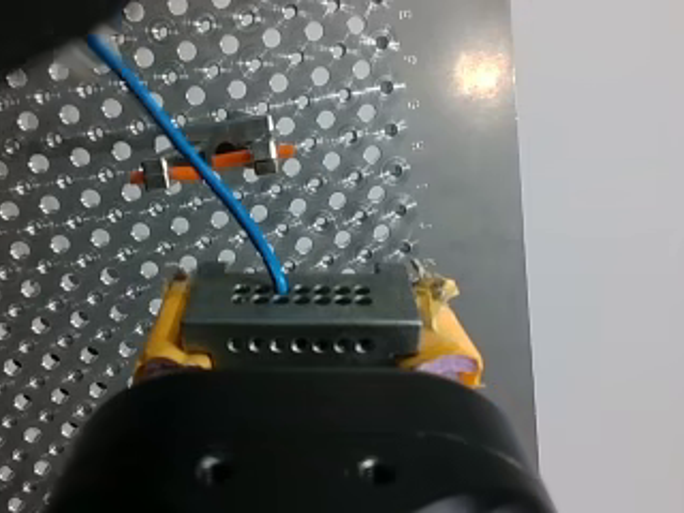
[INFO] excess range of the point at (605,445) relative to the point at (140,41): 0.122 metres
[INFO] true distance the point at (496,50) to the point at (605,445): 0.273 metres
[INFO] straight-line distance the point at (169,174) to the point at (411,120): 0.130 metres
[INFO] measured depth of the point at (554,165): 0.389 metres
